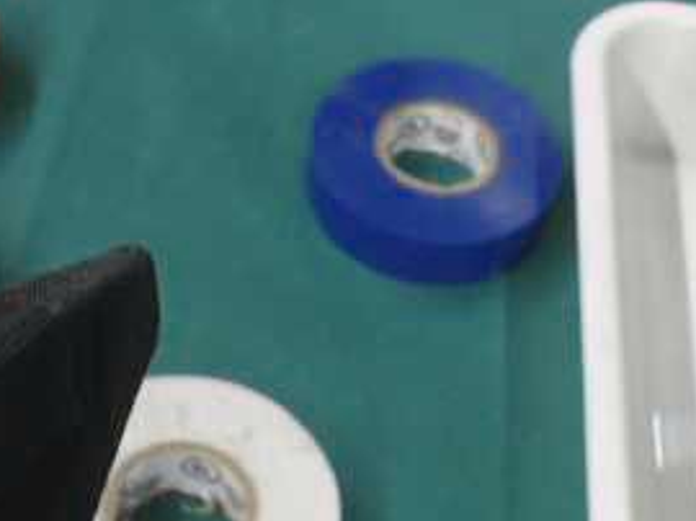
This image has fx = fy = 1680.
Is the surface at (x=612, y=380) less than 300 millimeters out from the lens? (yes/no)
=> no
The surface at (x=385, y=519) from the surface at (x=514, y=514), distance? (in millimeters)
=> 32
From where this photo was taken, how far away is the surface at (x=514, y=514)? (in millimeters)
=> 414
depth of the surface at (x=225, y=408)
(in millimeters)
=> 402
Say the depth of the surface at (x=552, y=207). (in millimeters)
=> 480
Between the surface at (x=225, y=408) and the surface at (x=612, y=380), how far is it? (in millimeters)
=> 92
